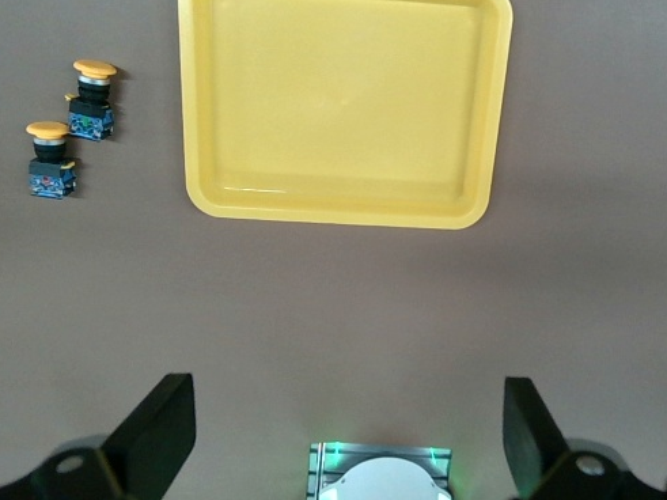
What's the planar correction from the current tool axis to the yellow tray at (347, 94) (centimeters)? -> 3.2cm left and 12.4cm up to line up with the yellow tray at (347, 94).
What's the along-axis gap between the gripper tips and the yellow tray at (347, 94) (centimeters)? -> 42.6cm.
